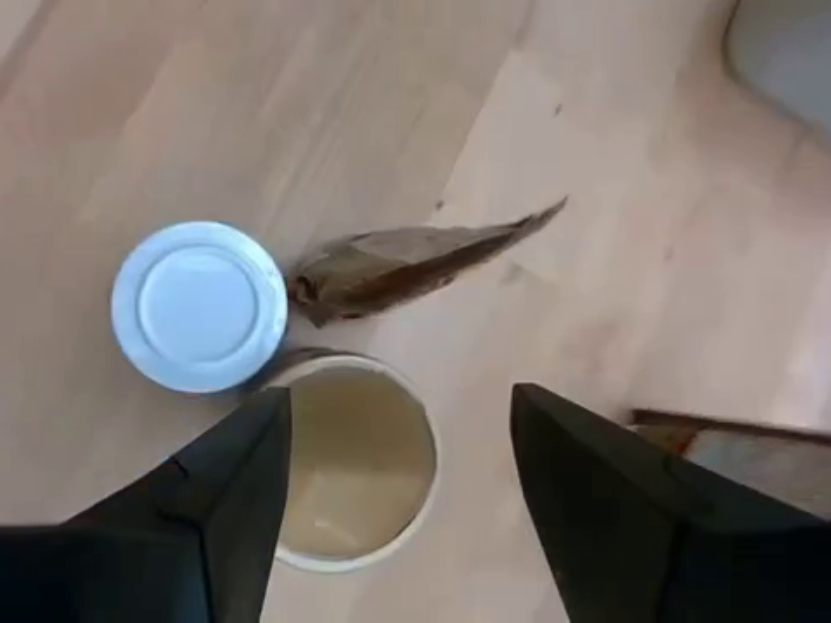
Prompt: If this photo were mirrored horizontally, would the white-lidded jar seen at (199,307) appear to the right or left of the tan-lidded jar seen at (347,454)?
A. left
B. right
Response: B

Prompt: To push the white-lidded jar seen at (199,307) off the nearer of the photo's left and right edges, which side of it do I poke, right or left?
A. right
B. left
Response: A

